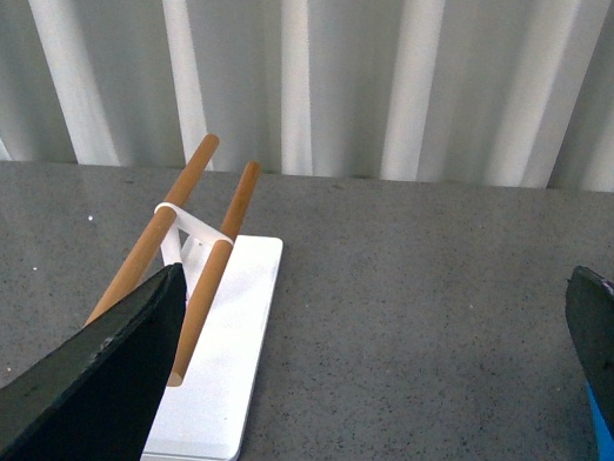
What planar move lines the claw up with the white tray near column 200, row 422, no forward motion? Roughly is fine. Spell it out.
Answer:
left one hundred seven millimetres; down two hundred sixty-six millimetres
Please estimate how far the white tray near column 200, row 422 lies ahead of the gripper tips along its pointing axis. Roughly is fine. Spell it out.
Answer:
one hundred forty-two millimetres
